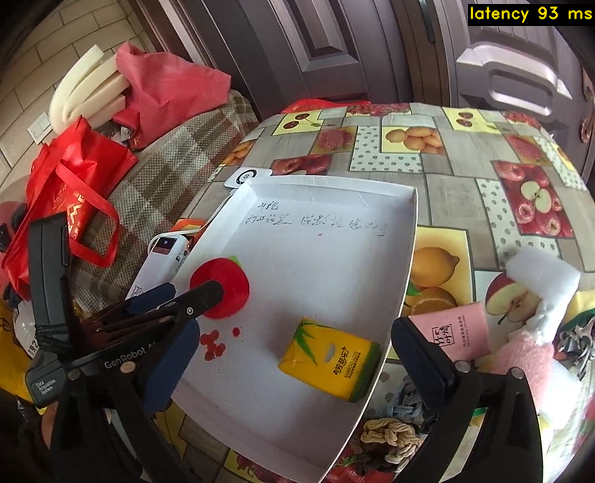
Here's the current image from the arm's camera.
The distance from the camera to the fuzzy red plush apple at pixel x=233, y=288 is 9.0 inches.
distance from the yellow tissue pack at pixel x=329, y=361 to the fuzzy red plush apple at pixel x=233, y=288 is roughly 4.8 inches
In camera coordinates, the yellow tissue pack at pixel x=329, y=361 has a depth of 6.5 inches.
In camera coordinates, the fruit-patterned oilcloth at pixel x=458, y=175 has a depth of 10.5 inches.
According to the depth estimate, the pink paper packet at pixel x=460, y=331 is 5.5 inches from the camera.
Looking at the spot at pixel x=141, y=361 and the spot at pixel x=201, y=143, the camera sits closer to the spot at pixel x=141, y=361.
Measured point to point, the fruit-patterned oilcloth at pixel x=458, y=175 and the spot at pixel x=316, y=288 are 10.7 inches apart.
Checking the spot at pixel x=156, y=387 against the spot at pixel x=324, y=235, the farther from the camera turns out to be the spot at pixel x=324, y=235.
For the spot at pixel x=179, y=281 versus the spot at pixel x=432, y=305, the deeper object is the spot at pixel x=179, y=281.
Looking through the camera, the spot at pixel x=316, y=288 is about 9.4 inches away.
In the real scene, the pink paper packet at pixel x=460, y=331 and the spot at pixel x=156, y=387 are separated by 7.8 inches, point to point.
